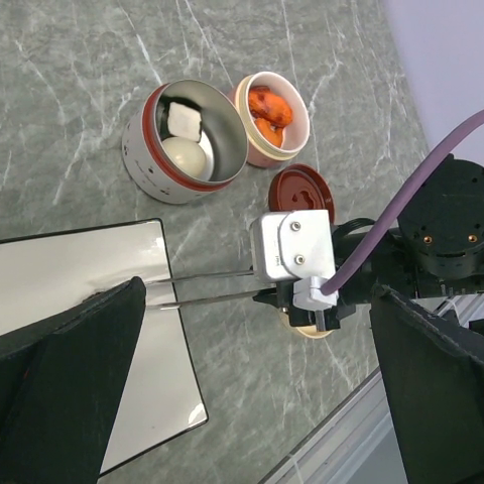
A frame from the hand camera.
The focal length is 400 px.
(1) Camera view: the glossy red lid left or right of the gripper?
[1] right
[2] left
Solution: 1
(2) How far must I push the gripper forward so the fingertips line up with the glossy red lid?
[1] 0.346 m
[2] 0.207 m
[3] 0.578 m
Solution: 1
